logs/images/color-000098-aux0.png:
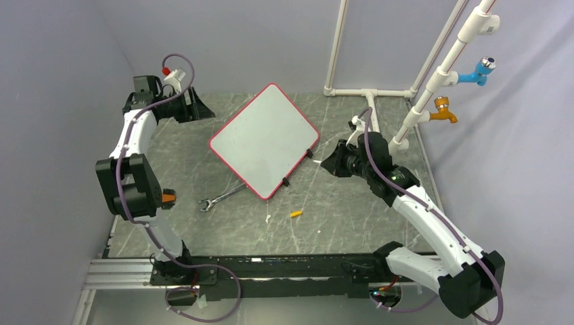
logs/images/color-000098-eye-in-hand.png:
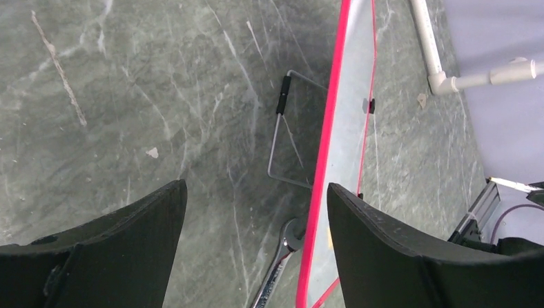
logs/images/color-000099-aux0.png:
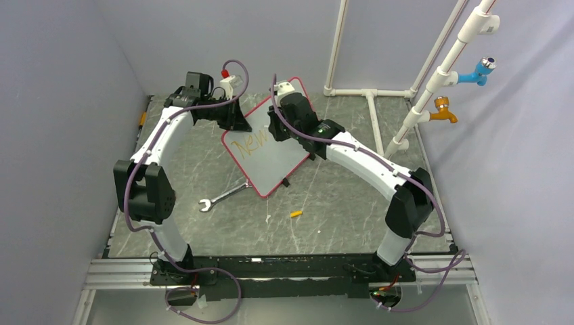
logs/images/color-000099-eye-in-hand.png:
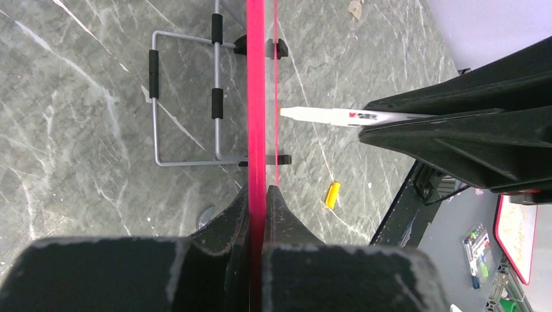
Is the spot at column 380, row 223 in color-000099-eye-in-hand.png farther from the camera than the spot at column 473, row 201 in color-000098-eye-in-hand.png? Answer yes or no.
no
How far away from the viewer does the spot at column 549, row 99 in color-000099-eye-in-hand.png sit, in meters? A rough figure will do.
0.12 meters
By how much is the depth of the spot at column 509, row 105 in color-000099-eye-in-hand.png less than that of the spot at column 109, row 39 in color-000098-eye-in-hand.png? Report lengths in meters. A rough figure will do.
0.16 meters
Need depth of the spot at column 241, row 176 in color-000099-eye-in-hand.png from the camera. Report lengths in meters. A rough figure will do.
0.37 meters
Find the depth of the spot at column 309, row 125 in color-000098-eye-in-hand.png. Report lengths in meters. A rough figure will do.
0.44 meters
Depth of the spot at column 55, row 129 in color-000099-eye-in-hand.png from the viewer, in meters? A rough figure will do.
0.27 meters
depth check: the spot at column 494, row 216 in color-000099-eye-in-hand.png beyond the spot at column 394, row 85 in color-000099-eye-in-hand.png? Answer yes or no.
yes
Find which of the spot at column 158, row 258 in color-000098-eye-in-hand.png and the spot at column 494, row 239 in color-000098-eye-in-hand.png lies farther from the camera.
the spot at column 494, row 239 in color-000098-eye-in-hand.png
